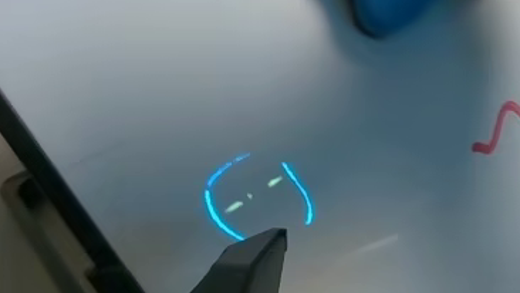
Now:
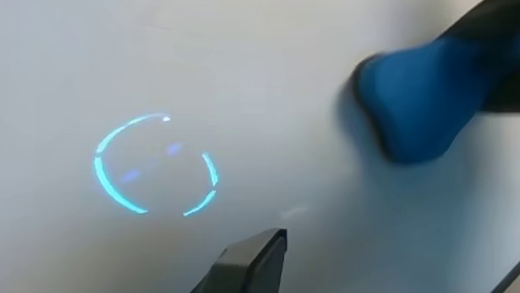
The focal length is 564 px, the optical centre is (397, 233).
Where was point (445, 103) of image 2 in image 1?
moved
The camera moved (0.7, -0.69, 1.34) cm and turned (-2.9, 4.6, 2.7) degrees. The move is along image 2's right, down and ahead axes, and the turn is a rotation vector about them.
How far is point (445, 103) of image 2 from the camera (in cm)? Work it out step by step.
In image 1: it moved, so can't triangulate
Estimated depth ~ 19.8 cm
